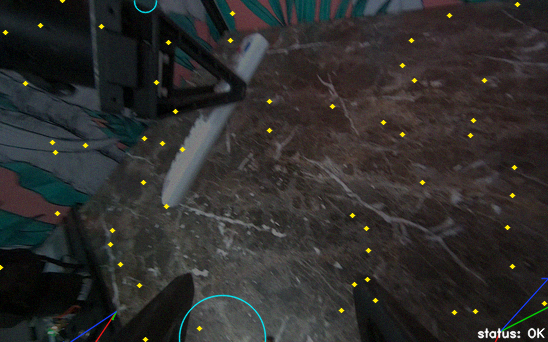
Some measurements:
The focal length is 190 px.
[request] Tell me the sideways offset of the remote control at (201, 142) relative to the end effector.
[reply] 6.7 cm to the left
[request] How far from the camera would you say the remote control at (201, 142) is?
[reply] ~19.0 cm
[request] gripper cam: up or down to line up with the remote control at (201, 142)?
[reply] up
